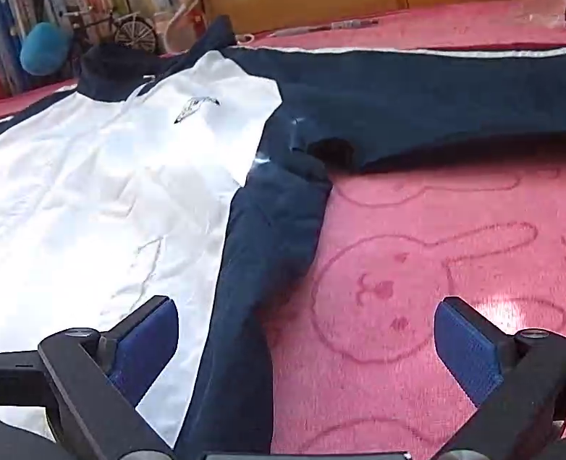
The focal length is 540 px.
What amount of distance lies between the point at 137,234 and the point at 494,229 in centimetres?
18.3

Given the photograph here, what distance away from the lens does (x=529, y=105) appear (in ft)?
1.00

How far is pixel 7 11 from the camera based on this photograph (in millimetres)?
700

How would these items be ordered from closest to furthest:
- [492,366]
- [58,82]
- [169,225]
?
[492,366]
[169,225]
[58,82]

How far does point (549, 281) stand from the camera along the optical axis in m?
0.20

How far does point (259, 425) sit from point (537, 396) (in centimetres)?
12.0

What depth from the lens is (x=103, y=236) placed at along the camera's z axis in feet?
0.98

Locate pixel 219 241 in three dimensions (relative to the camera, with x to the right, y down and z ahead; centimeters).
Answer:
(-3.0, 0.6, 25.6)

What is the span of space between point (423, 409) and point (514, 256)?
0.09 metres

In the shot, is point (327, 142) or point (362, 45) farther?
point (362, 45)

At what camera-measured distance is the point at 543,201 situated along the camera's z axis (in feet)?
0.81

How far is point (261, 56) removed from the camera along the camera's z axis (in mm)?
496

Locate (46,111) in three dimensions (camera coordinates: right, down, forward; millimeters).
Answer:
(-264, -127, 552)

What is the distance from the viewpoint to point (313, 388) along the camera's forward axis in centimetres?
19.1

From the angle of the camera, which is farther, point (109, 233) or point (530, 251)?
point (109, 233)

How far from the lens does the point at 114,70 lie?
1.960ft

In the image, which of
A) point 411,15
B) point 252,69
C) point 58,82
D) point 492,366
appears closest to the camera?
point 492,366

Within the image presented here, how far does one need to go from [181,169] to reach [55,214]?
0.320 feet

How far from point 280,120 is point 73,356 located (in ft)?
0.89

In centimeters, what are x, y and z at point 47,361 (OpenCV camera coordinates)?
(-3.9, 2.3, 8.3)

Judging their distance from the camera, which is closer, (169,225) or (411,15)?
(169,225)

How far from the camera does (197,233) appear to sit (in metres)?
0.27

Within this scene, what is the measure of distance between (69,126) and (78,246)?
0.25 m
